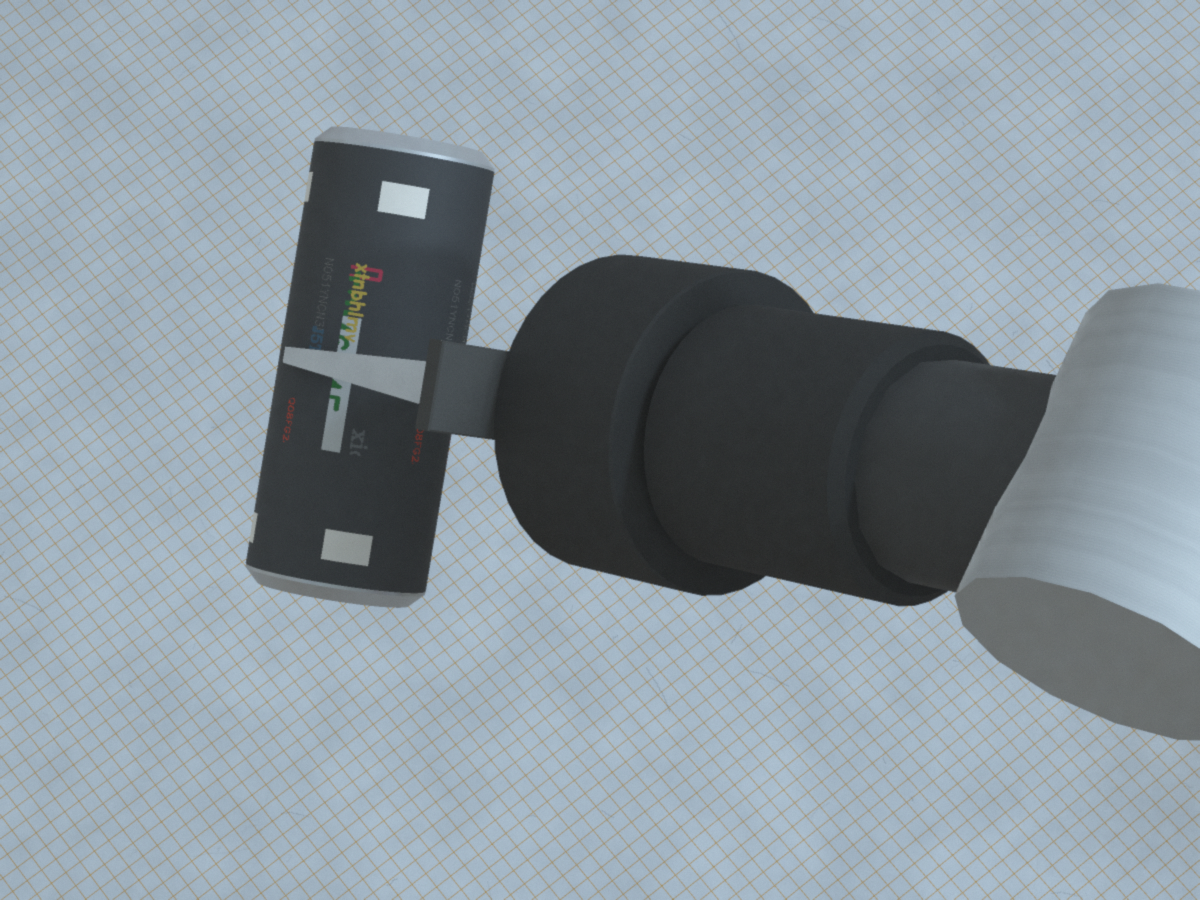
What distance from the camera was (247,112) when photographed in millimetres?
1990

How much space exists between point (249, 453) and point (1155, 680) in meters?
1.273

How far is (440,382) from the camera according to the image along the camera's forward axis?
0.777 metres

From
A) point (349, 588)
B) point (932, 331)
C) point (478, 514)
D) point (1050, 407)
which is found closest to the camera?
point (1050, 407)

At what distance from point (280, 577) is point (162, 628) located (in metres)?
0.997

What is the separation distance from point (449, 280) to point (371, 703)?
981mm

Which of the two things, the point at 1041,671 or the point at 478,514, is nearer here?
the point at 1041,671

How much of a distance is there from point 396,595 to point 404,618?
3.208ft

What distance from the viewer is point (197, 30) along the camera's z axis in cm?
201.4

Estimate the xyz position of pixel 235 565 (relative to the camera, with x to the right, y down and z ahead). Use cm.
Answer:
(-22.2, 7.0, 186.8)

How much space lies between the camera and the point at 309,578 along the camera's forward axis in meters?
0.870

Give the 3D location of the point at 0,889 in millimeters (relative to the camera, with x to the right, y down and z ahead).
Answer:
(-350, 257, 1793)

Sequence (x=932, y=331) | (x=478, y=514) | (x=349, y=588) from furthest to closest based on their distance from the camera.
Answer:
(x=478, y=514) > (x=349, y=588) > (x=932, y=331)

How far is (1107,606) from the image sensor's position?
0.647 m

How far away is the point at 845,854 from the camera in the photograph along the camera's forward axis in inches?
70.46

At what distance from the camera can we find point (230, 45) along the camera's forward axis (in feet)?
6.593

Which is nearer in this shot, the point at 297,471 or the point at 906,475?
the point at 906,475

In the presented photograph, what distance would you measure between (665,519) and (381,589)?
0.135m

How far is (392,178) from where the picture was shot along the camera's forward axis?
0.866 metres

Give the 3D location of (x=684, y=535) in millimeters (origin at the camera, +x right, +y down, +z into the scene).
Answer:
(21, 21, 767)

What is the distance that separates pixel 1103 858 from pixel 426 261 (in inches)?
40.14

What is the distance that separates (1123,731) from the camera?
1815 mm

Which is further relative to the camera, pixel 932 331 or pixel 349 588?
pixel 349 588
